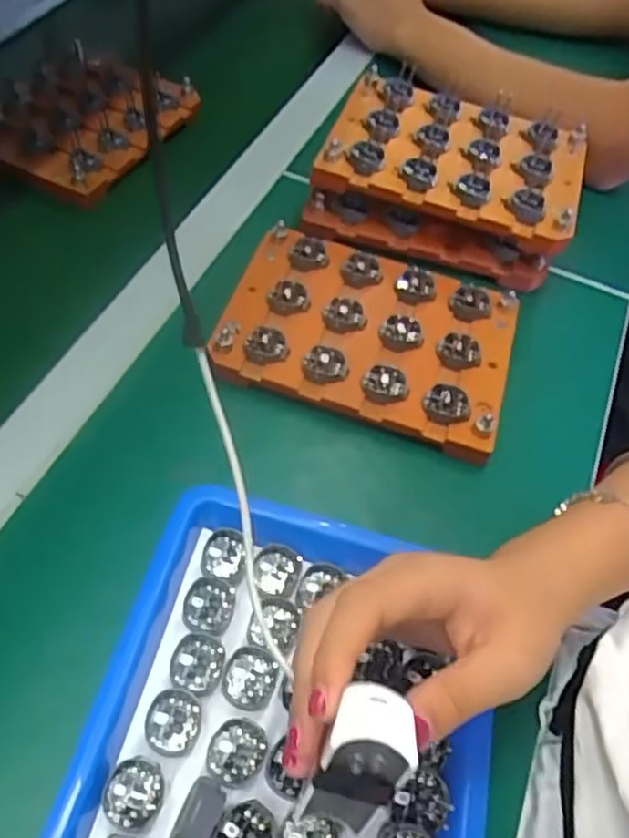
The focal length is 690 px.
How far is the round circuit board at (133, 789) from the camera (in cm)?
30.0
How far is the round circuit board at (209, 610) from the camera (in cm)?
35.1
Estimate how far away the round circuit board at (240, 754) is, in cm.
31.7
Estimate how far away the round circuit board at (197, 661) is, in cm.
33.4
